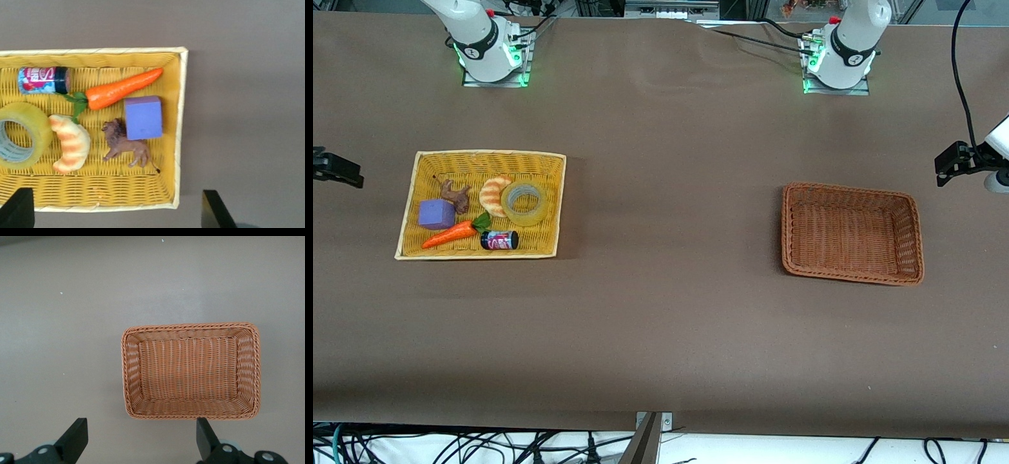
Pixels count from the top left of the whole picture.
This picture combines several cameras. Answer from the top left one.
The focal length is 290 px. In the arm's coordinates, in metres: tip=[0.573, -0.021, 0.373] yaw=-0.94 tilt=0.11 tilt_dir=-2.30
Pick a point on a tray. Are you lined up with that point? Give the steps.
Tray: pixel (64, 54)
Going straight down, the gripper lands at: (126, 83)
Gap right in the picture: about -0.098 m
Gap up in the picture: about 0.054 m
Picture right, in the arm's axes = (cos(yaw), sin(yaw)) = (cos(-0.94), sin(-0.94)) = (0.590, -0.808)
Picture up, in the arm's axes = (-sin(yaw), cos(yaw)) = (0.808, 0.590)
Move = gap right * picture right + gap up * picture up = -0.098 * (0.590, -0.808) + 0.054 * (0.808, 0.590) = (-0.014, 0.111) m
Goal = tip + move = (0.573, -0.021) + (-0.014, 0.111) = (0.559, 0.090) m
Length of the move = sqrt((-0.014)^2 + 0.111^2) = 0.112 m
Lined up (within 0.02 m)? 0.112 >= 0.02, so no
